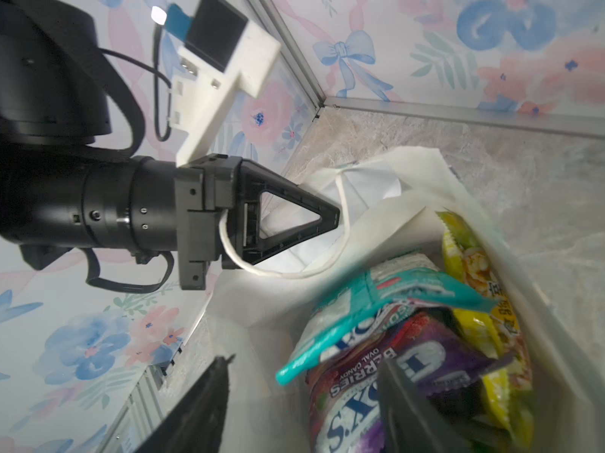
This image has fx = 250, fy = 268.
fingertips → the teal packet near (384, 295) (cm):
7.1
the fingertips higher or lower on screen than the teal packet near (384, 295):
lower
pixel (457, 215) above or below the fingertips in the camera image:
above
